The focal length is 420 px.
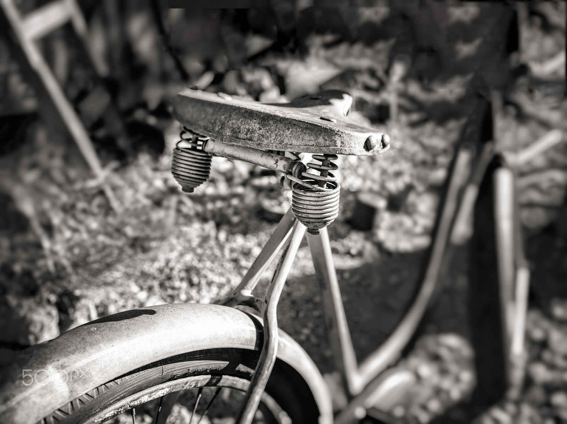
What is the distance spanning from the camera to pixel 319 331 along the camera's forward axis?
2.18m

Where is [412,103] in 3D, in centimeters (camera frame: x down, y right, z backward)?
(-77, 92, -297)

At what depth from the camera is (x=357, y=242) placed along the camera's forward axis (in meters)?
2.56

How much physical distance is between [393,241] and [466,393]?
0.95m

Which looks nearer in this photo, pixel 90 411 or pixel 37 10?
pixel 90 411

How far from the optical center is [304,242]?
7.57ft

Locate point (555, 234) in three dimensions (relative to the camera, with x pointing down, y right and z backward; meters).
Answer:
(0.15, 1.83, -2.80)

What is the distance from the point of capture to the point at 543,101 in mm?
2574

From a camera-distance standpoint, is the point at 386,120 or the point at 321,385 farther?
the point at 386,120

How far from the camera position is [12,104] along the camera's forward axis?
208 cm

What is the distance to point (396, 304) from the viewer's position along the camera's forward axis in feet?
8.18

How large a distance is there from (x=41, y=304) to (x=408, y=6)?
9.06 ft

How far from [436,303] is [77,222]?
7.00 feet

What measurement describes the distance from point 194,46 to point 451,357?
2.35 metres

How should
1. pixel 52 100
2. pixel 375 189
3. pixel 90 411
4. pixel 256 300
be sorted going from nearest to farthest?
pixel 90 411
pixel 256 300
pixel 52 100
pixel 375 189

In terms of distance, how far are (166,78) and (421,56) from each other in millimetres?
1707

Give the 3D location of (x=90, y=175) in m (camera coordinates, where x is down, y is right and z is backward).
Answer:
(-0.20, -1.07, -2.33)

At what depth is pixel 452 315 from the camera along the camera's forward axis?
2543 millimetres

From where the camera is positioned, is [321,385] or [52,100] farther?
[52,100]

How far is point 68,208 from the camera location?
2262 millimetres

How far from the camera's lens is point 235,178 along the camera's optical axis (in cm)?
248

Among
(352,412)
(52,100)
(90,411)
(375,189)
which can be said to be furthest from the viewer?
(375,189)

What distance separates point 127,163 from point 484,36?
7.77 ft
